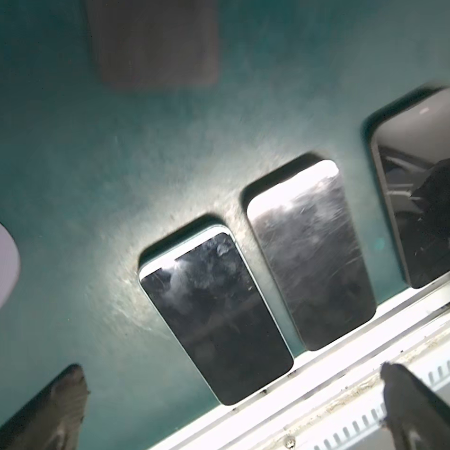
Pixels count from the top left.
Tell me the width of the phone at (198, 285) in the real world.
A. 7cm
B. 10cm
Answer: A. 7cm
